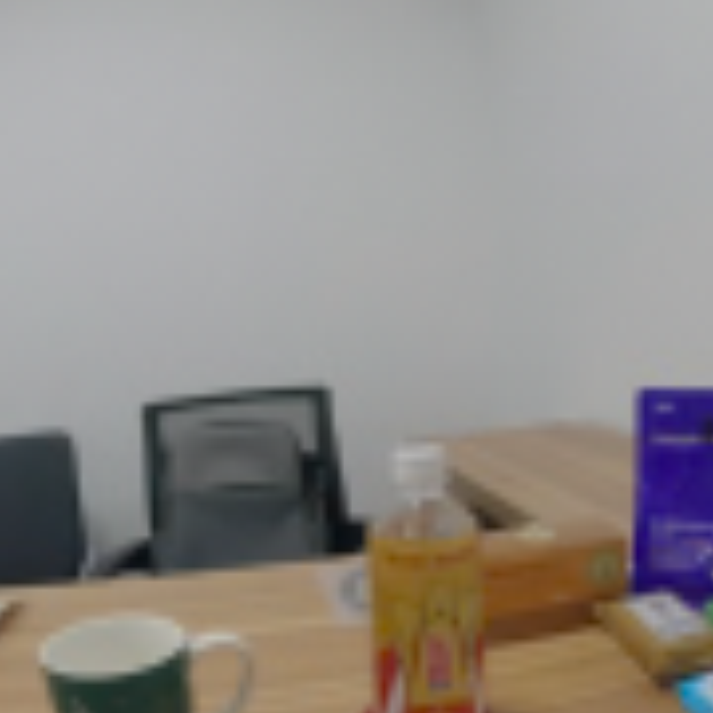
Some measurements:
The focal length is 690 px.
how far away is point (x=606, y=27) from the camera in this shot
The depth is 51.5 inches.
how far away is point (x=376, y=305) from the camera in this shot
The depth is 74.5 inches.
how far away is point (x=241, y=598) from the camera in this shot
The depth is 26.8 inches.
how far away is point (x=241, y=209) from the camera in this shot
The depth is 71.0 inches.
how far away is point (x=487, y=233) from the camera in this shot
The depth is 77.3 inches.
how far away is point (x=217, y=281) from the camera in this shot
The depth is 70.6 inches.
